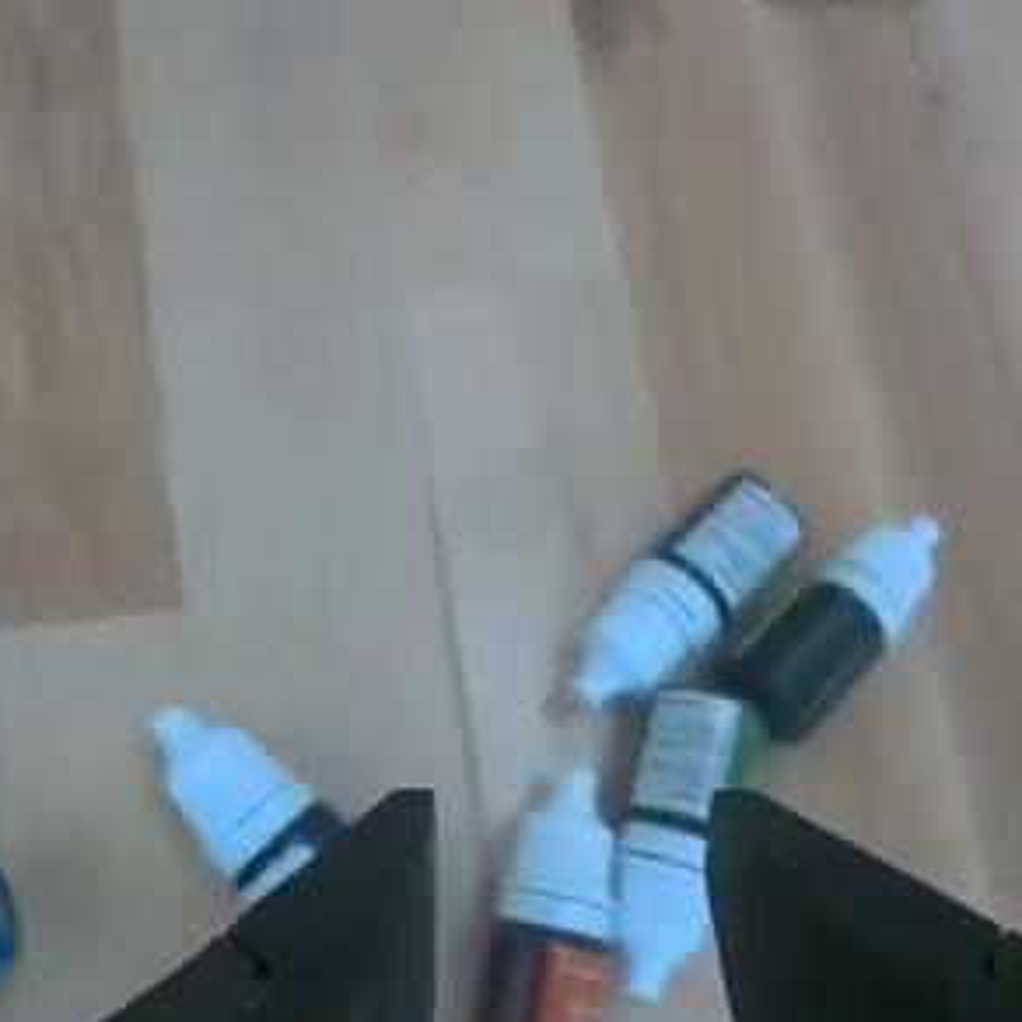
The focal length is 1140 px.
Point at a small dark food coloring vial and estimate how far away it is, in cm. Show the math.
Position in the image: (544, 985)
Edge pixels: (497, 919), (610, 944)
Size in pixels = √((610 − 497)² + (944 − 919)²) = 116 px
Actual size ≈ 1.7 cm
Depth = focal length × actual size ÷ size in pixels = 1140 × 1.7 ÷ 116 = 16.7 cm
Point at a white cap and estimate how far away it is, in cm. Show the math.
Position in the image: (887, 565)
Edge pixels: (865, 536), (927, 598)
Size in pixels = √((927 − 865)² + (598 − 536)²) = 88 px
Actual size ≈ 1.5 cm
Depth = focal length × actual size ÷ size in pixels = 1140 × 1.5 ÷ 88 = 19.4 cm
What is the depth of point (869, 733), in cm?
20.3
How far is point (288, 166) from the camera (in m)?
0.21
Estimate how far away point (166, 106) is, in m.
0.20
